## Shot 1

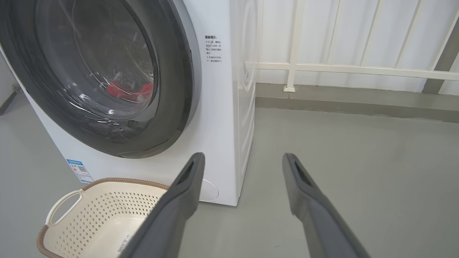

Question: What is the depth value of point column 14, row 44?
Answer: It's about 0.401 m away.

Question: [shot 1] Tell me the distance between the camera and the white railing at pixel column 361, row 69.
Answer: The camera is 1.009 m from the white railing at pixel column 361, row 69.

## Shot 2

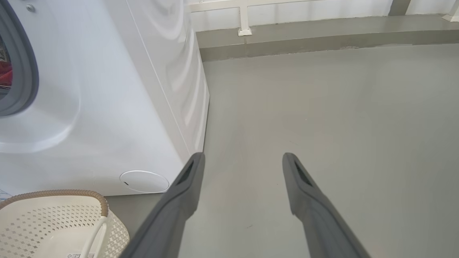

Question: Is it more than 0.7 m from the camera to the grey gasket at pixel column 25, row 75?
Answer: no

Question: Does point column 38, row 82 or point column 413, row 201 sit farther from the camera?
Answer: Point column 413, row 201 is more distant.

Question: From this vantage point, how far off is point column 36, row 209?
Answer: 0.407 m, roughly.

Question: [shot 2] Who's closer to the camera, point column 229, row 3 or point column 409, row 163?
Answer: I'd say point column 409, row 163.

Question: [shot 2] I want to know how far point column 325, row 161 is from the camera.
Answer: It's about 0.492 m away.

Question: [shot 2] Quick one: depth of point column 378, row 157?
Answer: Its depth is about 0.476 m.

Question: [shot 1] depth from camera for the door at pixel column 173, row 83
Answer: Depth: 0.351 m.

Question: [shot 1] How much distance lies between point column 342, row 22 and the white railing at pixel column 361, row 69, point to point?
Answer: Straight line: 0.260 m.

